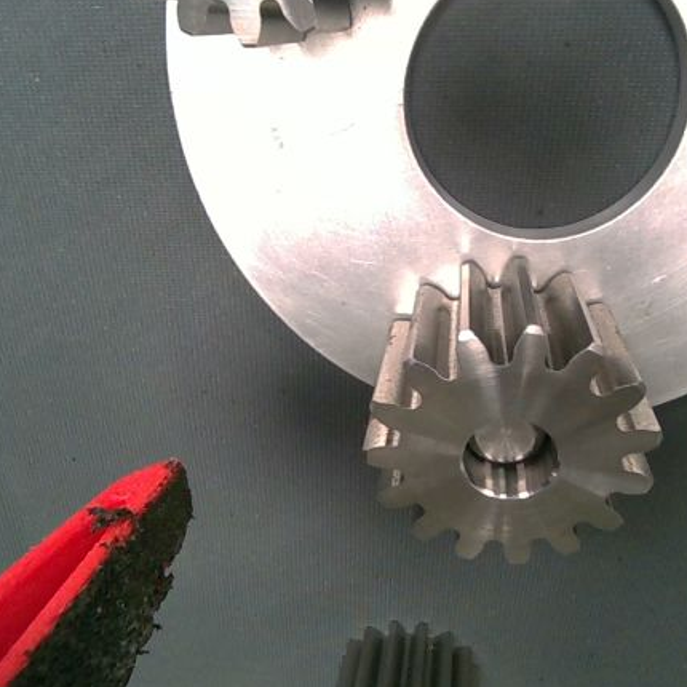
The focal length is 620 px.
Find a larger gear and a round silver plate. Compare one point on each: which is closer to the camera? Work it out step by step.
Larger gear: at (516, 412), depth ≈ 10.2 cm
Round silver plate: at (313, 227), depth ≈ 12.3 cm
Compare the depths: 10.2 < 12.3
Closer: larger gear
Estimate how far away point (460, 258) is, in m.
0.124
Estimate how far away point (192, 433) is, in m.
0.157
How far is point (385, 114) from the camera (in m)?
0.112
